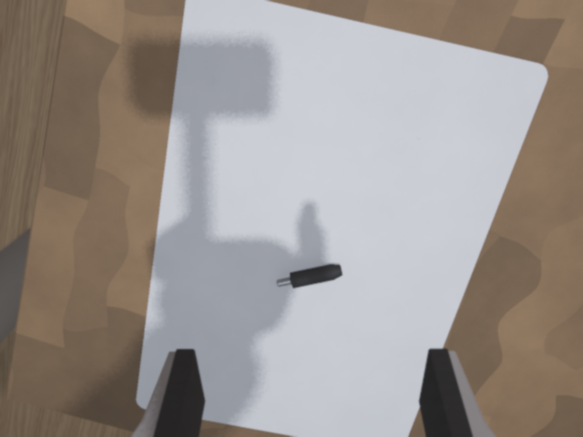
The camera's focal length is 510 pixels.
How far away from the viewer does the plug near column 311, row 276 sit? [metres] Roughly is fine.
About 0.37 m from the camera.

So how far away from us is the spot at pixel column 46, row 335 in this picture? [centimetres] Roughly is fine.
I'd say 40 cm.

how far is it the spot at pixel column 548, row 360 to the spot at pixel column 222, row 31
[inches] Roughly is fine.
I'd say 14 in.

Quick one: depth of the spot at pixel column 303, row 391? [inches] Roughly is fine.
16 in or so.

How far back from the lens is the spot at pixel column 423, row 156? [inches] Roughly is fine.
14 in or so.

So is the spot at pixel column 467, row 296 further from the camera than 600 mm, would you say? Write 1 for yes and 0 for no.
0

